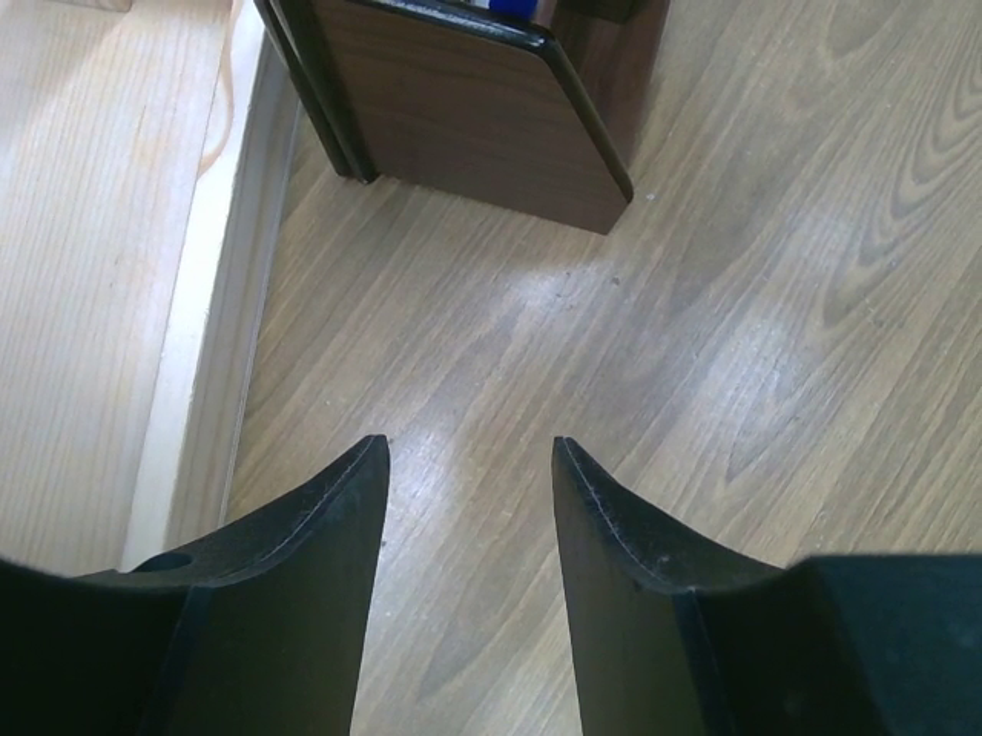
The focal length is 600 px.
how much distance between gripper fingers and the dark brown wooden organiser at column 468, row 100
I need it in metres. No need to be exact. Answer in a sentence.
=> The gap from the gripper tips to the dark brown wooden organiser at column 468, row 100 is around 0.12 metres.
